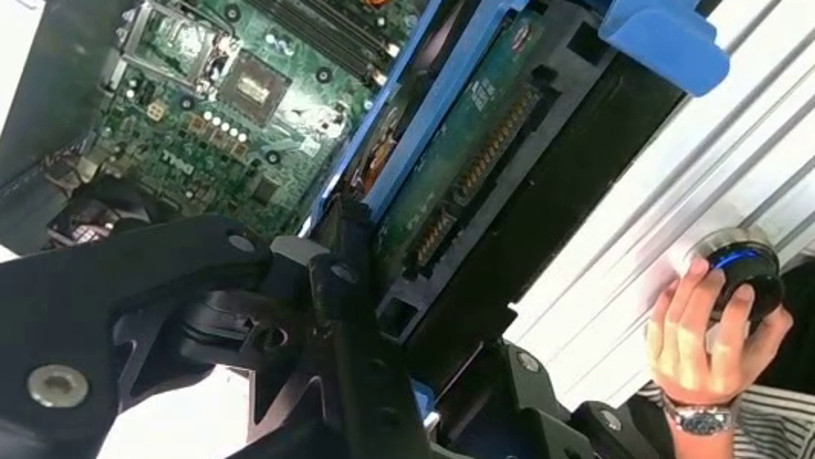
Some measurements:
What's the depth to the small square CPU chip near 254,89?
roughly 44.5 cm
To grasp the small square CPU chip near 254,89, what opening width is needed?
roughly 4.2 cm
